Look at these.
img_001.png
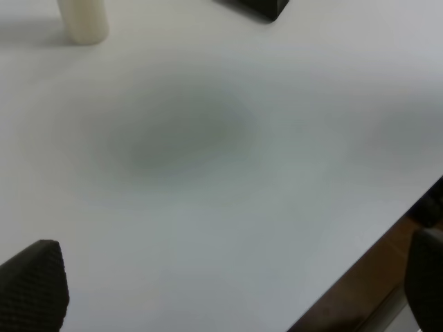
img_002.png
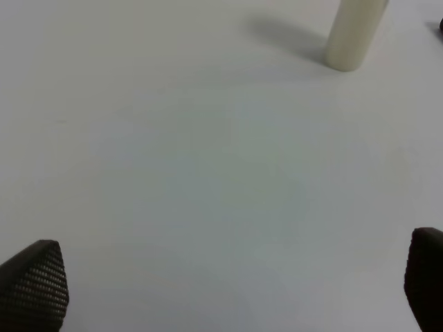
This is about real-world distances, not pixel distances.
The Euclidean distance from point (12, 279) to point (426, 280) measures 10 cm.
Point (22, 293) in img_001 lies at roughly 9 cm from the camera.
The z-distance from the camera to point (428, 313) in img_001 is 11 cm.
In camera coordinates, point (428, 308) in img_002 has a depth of 11 cm.
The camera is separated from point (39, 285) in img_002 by 10 cm.
